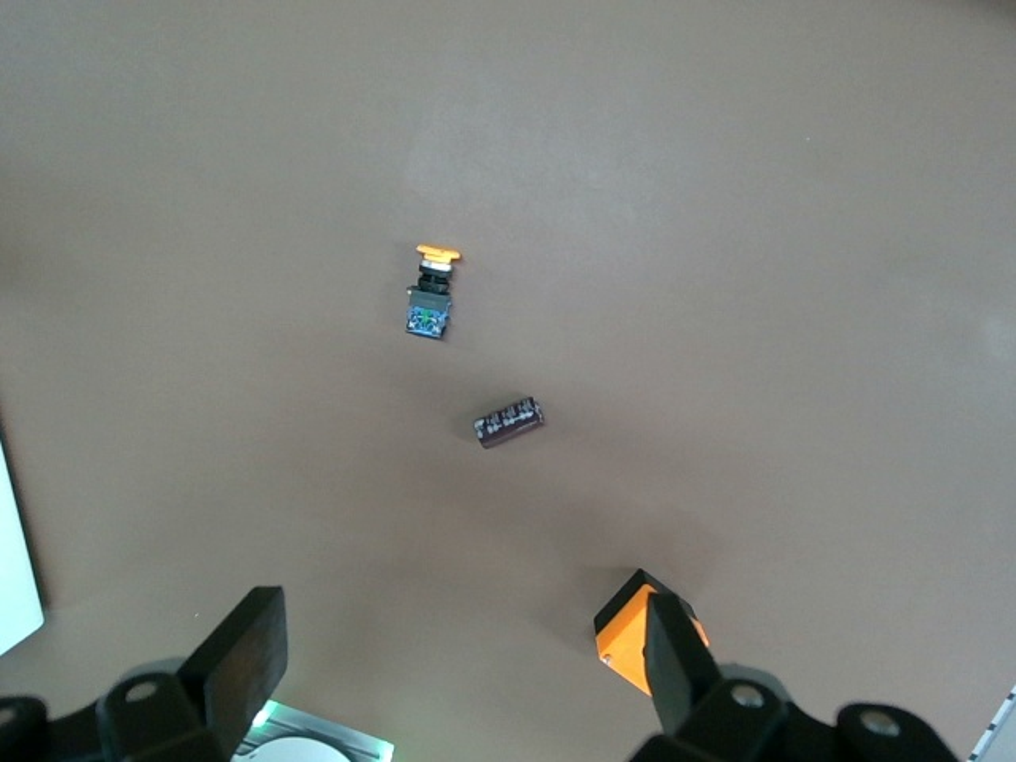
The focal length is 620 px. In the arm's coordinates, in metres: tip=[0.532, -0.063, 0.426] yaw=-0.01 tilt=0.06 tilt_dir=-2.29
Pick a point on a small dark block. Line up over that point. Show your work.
Small dark block: pixel (502, 424)
Going straight down, the gripper lands at: (514, 371)
Offset right in the picture ≈ -0.012 m
Offset up in the picture ≈ -0.046 m
Picture right, in the arm's axes = (cos(yaw), sin(yaw)) = (cos(-0.01), sin(-0.01)) = (1.000, -0.010)
Picture up, in the arm's axes = (-sin(yaw), cos(yaw)) = (0.010, 1.000)
Move = offset right × picture right + offset up × picture up = -0.012 × (1.000, -0.010) + (-0.046) × (0.010, 1.000) = (-0.012, -0.046) m
New position = tip + move = (0.532, -0.063) + (-0.012, -0.046) = (0.520, -0.109) m
Distance to move = √((-0.012)² + (-0.046)²) = 0.048 m
Lined up already (within 0.02 m)? 0.048 ≥ 0.02, so no
